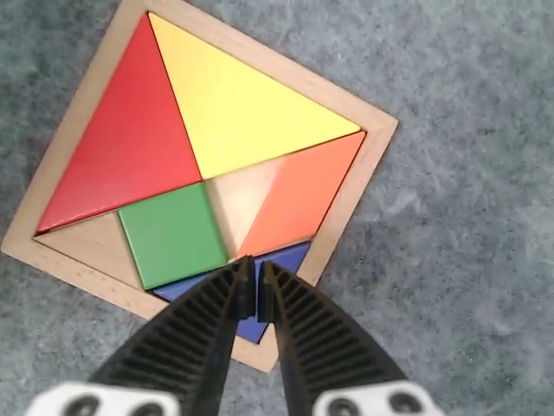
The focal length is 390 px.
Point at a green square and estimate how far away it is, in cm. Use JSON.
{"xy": [171, 235], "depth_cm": 16.7}
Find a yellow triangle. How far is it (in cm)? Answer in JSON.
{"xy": [238, 104], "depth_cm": 16.5}
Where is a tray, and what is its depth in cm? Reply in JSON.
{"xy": [378, 146], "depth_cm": 17.2}
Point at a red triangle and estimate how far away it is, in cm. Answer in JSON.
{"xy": [130, 147], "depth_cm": 16.6}
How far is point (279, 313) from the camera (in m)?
0.107
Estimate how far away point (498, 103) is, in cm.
18.3
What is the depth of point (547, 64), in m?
0.185
